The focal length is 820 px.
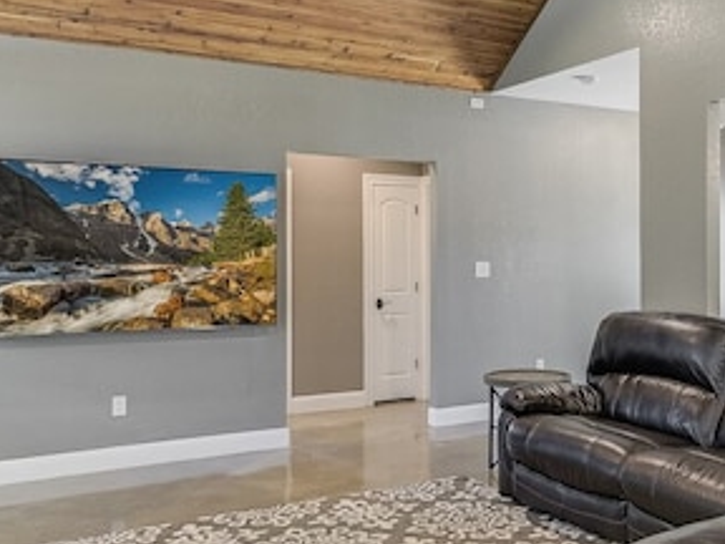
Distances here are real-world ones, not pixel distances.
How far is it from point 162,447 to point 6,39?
272cm

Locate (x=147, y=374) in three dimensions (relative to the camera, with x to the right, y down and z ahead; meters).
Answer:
(-1.37, 0.67, 5.75)

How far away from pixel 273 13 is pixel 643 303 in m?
3.14

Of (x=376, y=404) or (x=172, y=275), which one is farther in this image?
(x=376, y=404)

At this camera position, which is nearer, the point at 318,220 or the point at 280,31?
the point at 280,31

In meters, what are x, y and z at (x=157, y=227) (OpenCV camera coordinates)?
(-1.29, -0.29, 5.65)

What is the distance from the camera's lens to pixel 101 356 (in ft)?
18.5

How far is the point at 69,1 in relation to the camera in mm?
5271

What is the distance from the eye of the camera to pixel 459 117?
6662mm

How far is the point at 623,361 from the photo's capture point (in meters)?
4.35

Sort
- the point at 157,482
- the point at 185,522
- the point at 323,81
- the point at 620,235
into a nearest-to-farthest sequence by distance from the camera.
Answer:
1. the point at 185,522
2. the point at 157,482
3. the point at 323,81
4. the point at 620,235

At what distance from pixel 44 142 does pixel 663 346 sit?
12.9 feet

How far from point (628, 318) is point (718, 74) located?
163 cm

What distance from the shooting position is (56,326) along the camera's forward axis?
5.46m

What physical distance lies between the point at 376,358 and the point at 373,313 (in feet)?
1.40

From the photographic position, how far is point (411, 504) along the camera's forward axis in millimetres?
4484

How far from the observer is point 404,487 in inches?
192

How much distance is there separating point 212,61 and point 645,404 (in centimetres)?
369

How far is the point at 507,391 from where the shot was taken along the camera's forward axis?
4490 mm

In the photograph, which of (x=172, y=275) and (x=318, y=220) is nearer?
(x=172, y=275)

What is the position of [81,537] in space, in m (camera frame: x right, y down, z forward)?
(-1.31, 1.28, 4.27)

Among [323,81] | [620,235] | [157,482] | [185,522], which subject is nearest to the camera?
[185,522]

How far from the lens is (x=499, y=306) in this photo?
6.87 meters
